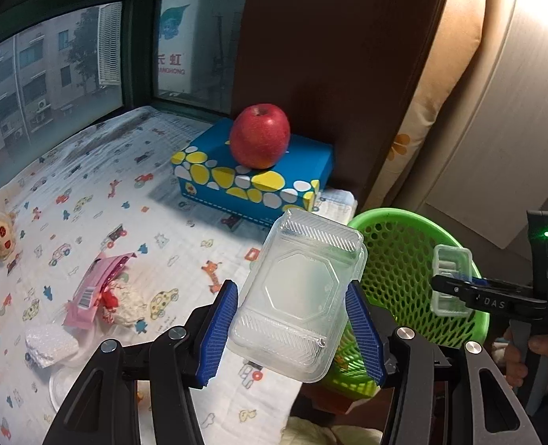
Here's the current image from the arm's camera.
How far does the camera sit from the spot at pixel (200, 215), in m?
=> Approx. 0.381 m
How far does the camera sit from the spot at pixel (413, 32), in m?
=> Approx. 0.224 m
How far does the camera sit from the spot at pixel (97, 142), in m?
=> Approx. 0.497 m
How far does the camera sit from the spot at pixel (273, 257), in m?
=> Approx. 0.144 m
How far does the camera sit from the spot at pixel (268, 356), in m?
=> Approx. 0.113 m
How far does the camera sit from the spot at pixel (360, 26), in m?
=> Approx. 0.254 m
